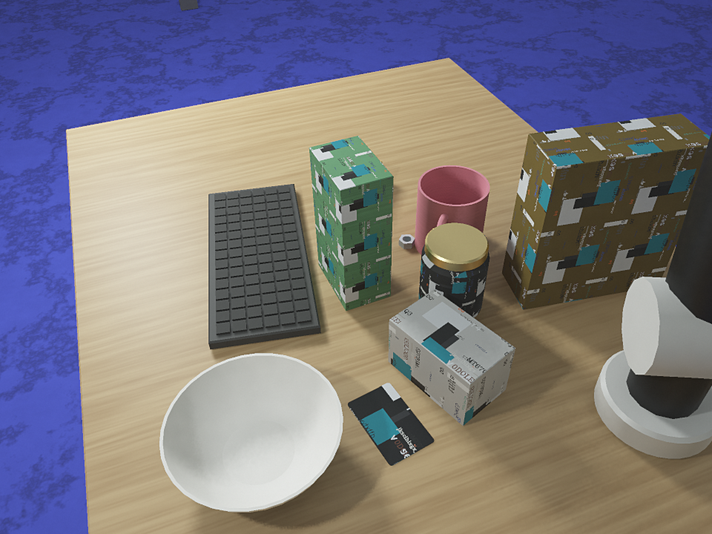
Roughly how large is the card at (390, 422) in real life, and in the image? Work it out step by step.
True size ≈ 8.3 cm
Opposite edges: (369, 392), (413, 454)
Apparent size = √((413 - 369)² + (454 - 392)²) = 76 px
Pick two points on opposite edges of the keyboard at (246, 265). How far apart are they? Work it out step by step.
True size ≈ 12.9 cm
Opposite edges: (208, 271), (307, 257)
Apparent size = √((307 - 208)² + (271 - 257)²) = 100 px
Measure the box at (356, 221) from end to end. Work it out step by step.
True size ≈ 20.2 cm
Opposite edges: (349, 138), (363, 305)
Apparent size = √((363 - 349)² + (305 - 138)²) = 168 px
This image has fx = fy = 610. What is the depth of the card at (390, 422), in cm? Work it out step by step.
Distance = focal length · true size / apparent size = 610 · 8.3 / 76 = 66.6 cm
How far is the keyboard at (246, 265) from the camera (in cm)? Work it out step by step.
Distance = focal length · true size / apparent size = 610 · 12.9 / 100 = 78.7 cm
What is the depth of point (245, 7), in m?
3.428
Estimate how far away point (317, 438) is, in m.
0.603
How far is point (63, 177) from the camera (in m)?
2.195
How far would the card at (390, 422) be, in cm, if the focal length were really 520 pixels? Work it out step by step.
Distance = focal length · true size / apparent size = 520 · 8.3 / 76 = 56.8 cm
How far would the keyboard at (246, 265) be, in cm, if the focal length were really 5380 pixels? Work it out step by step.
Distance = focal length · true size / apparent size = 5380 · 12.9 / 100 = 694.0 cm
